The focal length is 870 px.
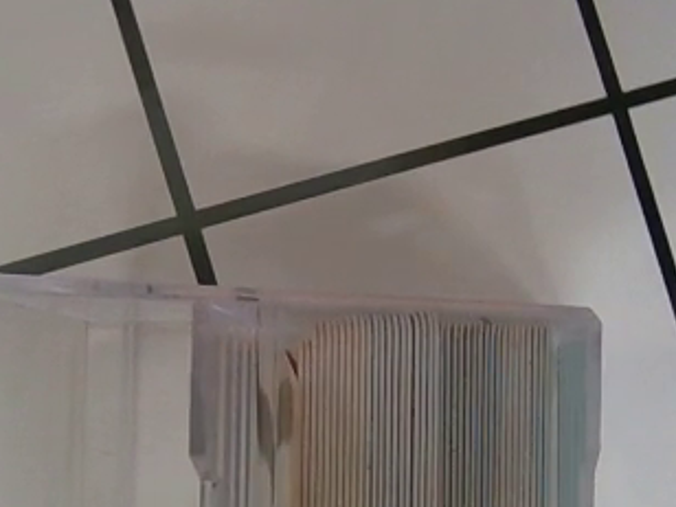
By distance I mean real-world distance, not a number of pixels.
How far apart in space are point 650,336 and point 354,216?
72 mm

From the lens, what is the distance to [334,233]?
0.18 meters

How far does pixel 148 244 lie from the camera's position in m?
0.18

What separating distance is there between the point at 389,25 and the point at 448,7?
0.047ft

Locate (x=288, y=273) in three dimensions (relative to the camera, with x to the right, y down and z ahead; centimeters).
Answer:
(-1.0, 0.4, 18.2)

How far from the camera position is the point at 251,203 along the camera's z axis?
182mm

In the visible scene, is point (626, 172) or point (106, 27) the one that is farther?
point (626, 172)

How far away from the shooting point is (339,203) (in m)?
0.19

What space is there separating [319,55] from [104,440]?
9.2 centimetres

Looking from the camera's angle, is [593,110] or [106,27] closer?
[106,27]

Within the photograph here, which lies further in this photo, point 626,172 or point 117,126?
point 626,172

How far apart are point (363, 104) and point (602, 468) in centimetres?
9.5

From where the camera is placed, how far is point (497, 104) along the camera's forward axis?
198mm

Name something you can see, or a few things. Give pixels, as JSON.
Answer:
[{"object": "credit cards", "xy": [431, 470]}]

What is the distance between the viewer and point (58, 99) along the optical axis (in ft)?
0.58

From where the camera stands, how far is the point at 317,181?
0.19 metres

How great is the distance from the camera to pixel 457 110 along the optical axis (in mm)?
195

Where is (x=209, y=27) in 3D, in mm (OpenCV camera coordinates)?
(-27, -47, 186)
